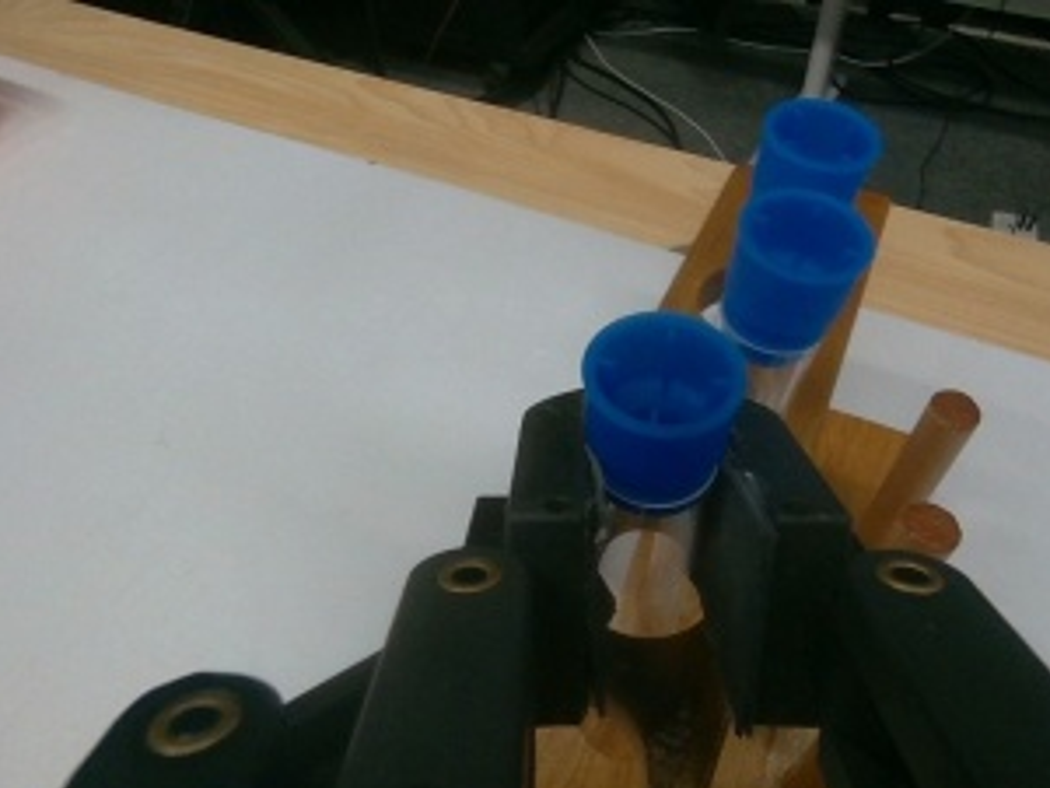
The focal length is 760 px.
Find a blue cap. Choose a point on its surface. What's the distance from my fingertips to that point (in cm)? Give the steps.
Where the fingertips would meet: at (629, 464), depth ≈ 11.2 cm
Blue cap: at (659, 365), depth ≈ 8.6 cm
Ahead = object depth − fingertip depth = 8.6 − 11.2 = -2.6 cm
Right of the fingertips ≈ 0.1 cm
Down from the fingertips ≈ -1.3 cm
Straight-line distance = √(ahead² + right² + down²) = √((-2.6)² + 0.1² + (-1.3)²) = 2.9 cm
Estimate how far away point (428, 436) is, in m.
0.233
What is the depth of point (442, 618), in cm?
6.5
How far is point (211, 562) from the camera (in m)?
0.206
